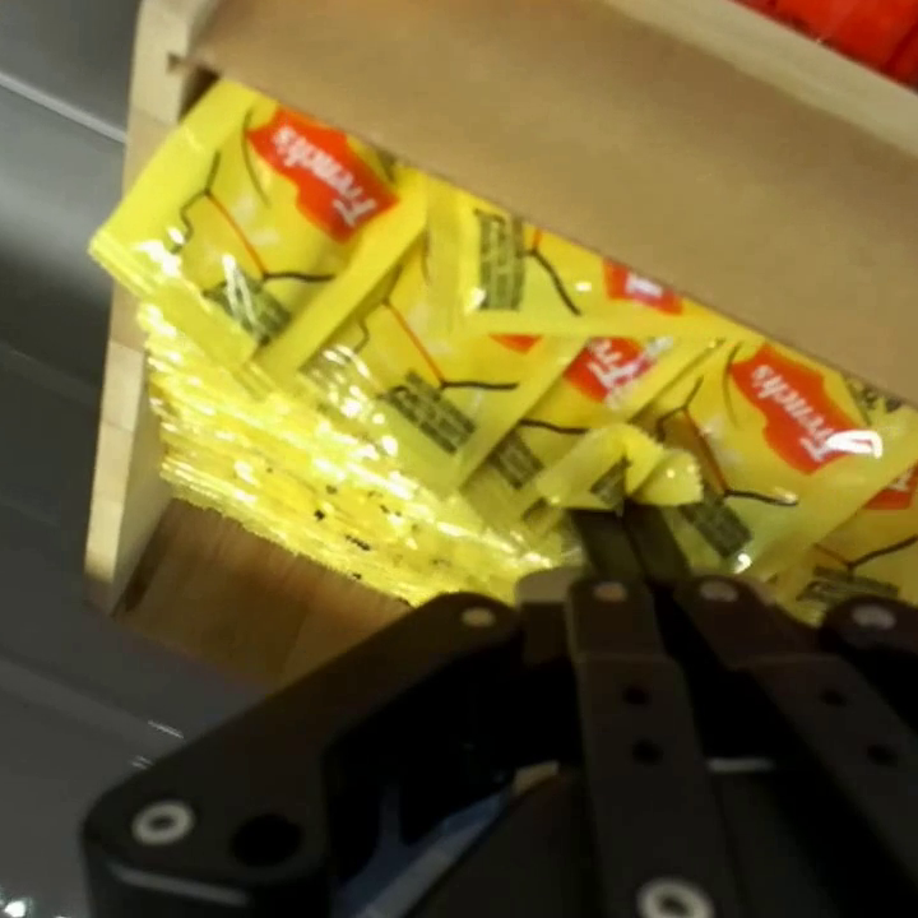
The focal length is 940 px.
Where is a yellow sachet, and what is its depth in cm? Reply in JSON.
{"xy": [800, 437], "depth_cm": 15.8}
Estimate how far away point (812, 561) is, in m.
0.166
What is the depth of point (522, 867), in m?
0.083
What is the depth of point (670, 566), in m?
0.139
